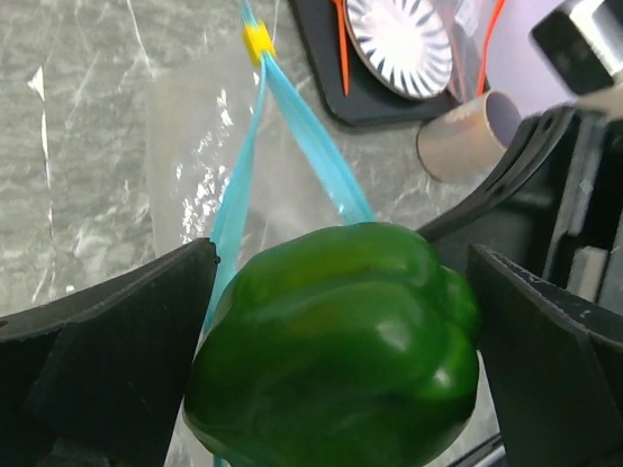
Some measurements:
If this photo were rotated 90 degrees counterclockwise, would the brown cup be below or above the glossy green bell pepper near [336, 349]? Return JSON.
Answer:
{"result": "above"}
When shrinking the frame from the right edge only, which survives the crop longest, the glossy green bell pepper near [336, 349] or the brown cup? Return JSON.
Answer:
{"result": "the glossy green bell pepper"}
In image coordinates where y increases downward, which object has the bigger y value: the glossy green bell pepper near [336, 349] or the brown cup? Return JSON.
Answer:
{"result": "the glossy green bell pepper"}
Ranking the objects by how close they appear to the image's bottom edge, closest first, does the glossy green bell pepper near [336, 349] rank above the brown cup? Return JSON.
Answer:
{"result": "yes"}
